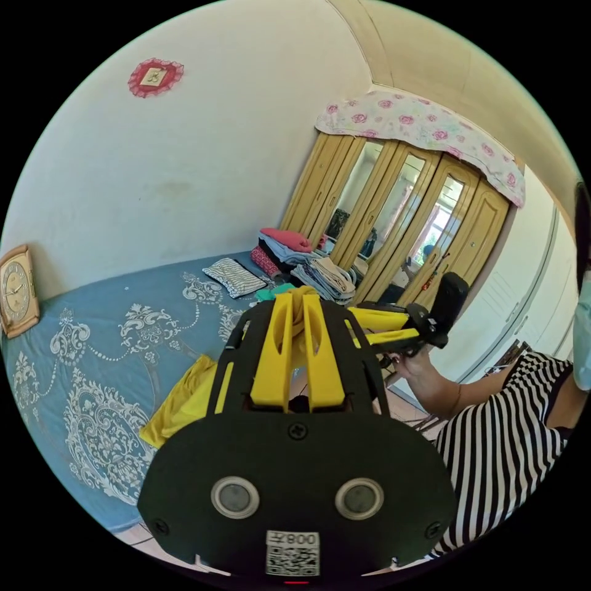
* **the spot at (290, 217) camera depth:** 1840 millimetres.
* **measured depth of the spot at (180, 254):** 1168 millimetres.
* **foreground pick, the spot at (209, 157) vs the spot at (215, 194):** The spot at (209, 157).
